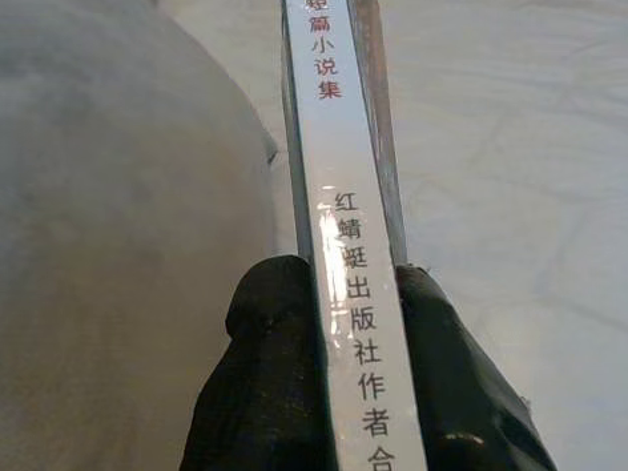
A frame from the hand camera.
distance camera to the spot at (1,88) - 18.8 cm
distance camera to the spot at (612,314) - 30.2 cm
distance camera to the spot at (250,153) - 30.4 cm
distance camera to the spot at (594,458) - 25.0 cm
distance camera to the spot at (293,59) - 8.6 cm
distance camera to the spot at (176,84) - 26.5 cm
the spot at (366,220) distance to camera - 7.2 cm
